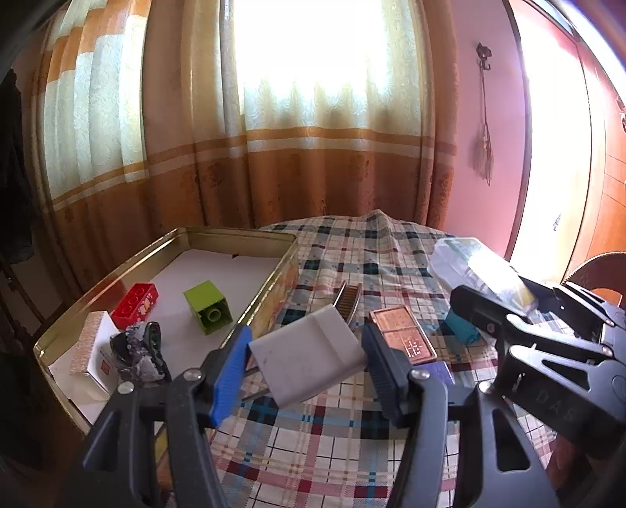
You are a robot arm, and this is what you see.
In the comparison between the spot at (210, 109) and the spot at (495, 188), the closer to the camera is the spot at (210, 109).
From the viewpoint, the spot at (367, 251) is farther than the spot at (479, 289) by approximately 24.5 cm.
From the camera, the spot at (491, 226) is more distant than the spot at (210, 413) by 72.0 cm.
